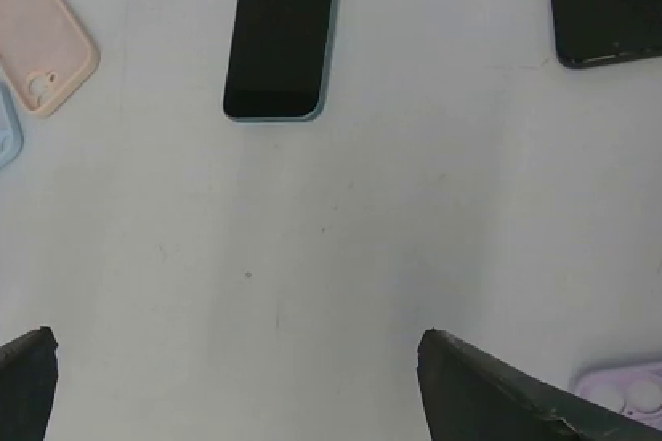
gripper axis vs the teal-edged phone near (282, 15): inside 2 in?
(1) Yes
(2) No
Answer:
(2) No
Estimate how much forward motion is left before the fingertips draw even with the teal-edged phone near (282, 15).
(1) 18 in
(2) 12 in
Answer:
(2) 12 in
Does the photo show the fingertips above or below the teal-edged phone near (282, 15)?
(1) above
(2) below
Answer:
(2) below
